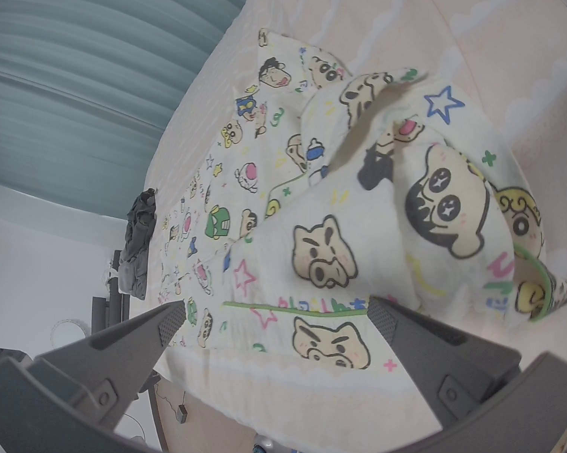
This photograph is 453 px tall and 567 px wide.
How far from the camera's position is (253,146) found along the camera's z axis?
0.811ft

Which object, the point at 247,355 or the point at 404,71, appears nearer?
the point at 404,71

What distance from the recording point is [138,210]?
0.67 meters

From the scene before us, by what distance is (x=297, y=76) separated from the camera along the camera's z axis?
18.2cm

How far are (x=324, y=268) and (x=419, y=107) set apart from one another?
0.12 m

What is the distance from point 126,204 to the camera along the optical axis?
6.473 ft

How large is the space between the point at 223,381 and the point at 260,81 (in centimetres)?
38.6

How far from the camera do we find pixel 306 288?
12.0 cm

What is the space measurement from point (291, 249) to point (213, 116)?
432mm

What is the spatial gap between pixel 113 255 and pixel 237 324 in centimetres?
285.2

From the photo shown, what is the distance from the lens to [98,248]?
185.7cm

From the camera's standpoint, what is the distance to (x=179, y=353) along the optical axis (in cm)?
31.2

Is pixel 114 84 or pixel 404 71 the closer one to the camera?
pixel 404 71

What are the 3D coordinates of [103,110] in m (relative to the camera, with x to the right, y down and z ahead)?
(-1.476, -0.920, 1.021)

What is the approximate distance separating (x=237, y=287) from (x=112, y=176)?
2.35 m

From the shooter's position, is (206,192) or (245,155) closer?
(245,155)

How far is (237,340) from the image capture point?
0.16m

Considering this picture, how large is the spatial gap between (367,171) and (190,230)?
13.76 inches

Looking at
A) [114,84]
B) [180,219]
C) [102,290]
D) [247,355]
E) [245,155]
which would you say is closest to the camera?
[247,355]

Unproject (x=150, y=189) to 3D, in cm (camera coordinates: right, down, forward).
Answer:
(-61.0, -16.1, 76.7)

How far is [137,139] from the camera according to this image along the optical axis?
1.38 meters

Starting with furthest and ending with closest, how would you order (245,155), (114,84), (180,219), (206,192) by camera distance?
1. (114,84)
2. (180,219)
3. (206,192)
4. (245,155)

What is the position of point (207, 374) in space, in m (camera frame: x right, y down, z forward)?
(-0.104, 0.215, 0.232)
